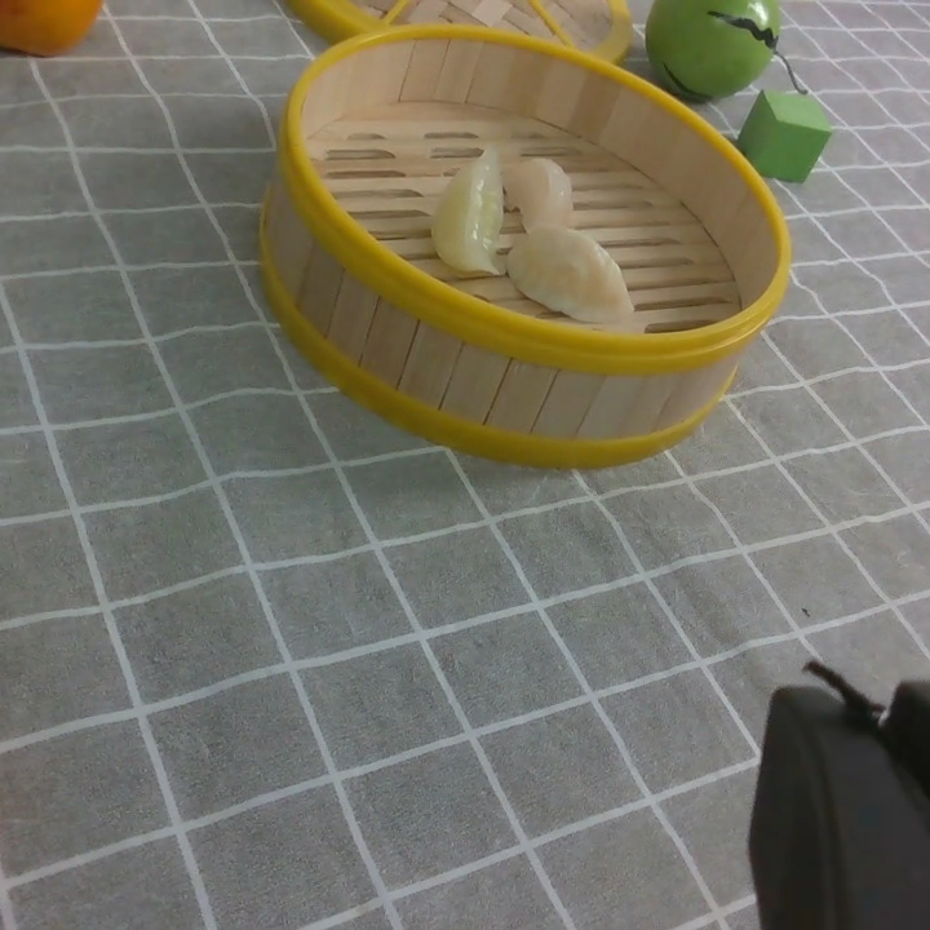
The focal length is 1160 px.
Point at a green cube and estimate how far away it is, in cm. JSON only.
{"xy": [780, 140], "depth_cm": 64.9}
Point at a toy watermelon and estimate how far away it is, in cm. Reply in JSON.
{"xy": [717, 53], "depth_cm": 66.3}
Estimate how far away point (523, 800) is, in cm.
37.3
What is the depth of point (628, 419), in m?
0.461
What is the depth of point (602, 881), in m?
0.362
